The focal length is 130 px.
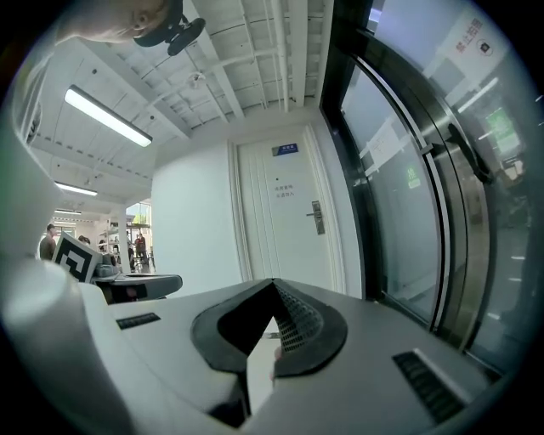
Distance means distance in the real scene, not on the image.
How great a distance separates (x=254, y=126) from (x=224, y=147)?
0.51 meters

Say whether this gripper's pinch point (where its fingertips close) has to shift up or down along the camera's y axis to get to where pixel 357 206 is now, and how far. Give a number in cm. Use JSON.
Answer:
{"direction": "up", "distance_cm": 15.1}

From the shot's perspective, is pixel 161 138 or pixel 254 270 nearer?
pixel 254 270

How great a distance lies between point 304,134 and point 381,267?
178.3cm

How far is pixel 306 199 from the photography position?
4.527 feet

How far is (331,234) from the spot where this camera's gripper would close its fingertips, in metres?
1.32

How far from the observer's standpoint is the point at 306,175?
141.1 cm

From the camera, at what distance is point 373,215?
1106 mm

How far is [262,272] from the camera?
137.6 cm

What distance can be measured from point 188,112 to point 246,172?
1.48 metres

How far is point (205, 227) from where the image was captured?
1.50 meters

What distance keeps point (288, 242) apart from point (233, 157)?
127.0 centimetres

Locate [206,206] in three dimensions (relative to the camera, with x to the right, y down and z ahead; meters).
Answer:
(-0.844, -0.129, 1.531)

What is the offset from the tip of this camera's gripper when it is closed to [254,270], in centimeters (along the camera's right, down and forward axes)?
(-19.6, 56.8, 128.5)

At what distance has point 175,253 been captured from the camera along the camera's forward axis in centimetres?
153.3

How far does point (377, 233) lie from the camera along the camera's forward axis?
3.550 ft

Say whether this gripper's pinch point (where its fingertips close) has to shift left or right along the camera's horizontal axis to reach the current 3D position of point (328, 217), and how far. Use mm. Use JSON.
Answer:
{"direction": "right", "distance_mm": 596}

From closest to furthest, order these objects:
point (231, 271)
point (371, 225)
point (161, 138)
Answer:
point (371, 225) → point (231, 271) → point (161, 138)

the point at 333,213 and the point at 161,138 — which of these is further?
the point at 161,138

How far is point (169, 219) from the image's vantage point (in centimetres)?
160.7

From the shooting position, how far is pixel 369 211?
116.2 centimetres

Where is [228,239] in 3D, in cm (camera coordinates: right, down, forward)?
(-51.4, 26.8, 143.9)

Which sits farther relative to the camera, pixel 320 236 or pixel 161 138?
pixel 161 138

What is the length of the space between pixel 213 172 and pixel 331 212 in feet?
5.04

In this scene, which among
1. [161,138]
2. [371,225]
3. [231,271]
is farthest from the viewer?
[161,138]

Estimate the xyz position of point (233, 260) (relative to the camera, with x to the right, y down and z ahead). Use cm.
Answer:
(-45.0, 51.1, 140.4)

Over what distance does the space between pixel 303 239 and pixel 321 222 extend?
0.890 feet
